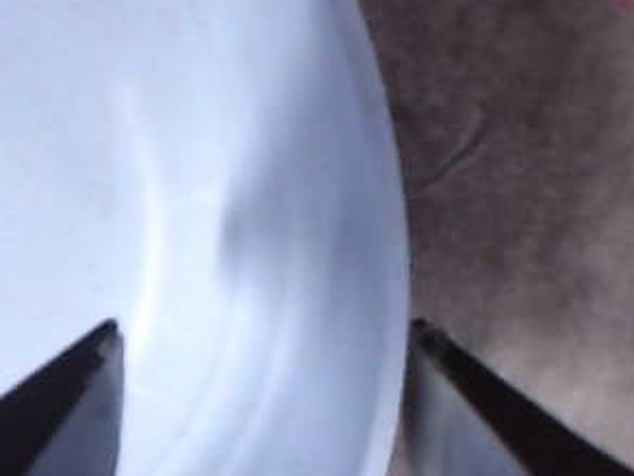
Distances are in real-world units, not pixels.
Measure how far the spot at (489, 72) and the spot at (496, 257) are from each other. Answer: The distance from the spot at (489, 72) to the spot at (496, 257) is 27 millimeters.
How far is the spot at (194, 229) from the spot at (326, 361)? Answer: Taking depth into account, the spot at (194, 229) and the spot at (326, 361) are 30 millimeters apart.
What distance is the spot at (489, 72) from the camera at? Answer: Along the camera's viewing axis, the spot at (489, 72) is 135 millimeters out.
